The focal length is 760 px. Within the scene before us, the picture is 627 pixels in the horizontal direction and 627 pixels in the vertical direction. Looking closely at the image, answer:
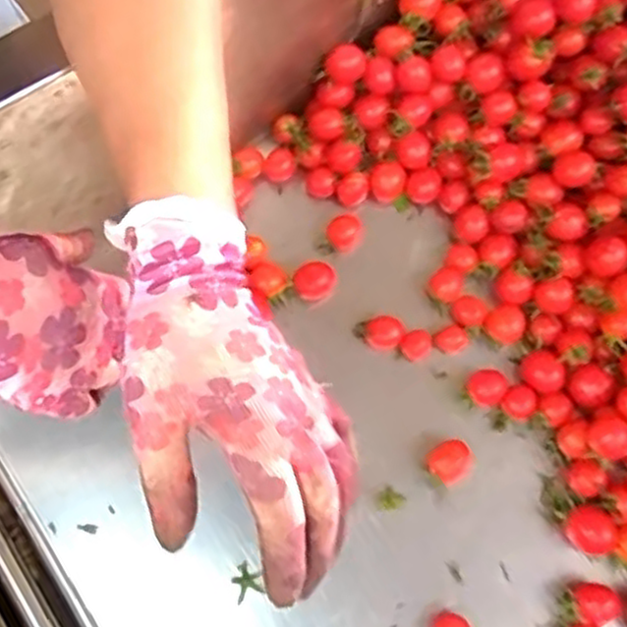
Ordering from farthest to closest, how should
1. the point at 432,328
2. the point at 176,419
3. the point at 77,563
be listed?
1. the point at 432,328
2. the point at 77,563
3. the point at 176,419

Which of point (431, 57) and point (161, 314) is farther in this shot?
point (431, 57)

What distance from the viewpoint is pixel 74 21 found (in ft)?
1.208

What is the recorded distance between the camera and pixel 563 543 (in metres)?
0.563

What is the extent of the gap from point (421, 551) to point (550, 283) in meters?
0.213

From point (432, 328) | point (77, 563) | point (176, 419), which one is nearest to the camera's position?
point (176, 419)

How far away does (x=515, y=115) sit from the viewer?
572mm

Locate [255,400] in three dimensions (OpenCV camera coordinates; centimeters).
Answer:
(-2.5, 3.6, 32.2)

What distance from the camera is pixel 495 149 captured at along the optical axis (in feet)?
1.869

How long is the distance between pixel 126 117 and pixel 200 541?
12.68 inches

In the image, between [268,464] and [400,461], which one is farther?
[400,461]

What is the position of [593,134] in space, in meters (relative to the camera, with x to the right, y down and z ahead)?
(0.200, -0.130, 0.564)

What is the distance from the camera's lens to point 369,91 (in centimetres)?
58.2

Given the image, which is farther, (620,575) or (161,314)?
(620,575)

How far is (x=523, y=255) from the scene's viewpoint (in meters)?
0.584

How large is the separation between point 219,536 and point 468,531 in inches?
6.89

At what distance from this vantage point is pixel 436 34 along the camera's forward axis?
0.570 metres

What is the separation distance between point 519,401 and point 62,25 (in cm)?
39.7

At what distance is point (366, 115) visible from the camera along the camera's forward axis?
589 mm

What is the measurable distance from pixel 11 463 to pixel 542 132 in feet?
1.545

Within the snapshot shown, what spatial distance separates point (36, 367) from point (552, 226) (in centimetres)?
38.4

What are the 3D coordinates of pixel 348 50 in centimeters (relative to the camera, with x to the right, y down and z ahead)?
(2.6, -19.8, 56.3)

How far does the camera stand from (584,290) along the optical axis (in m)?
0.570
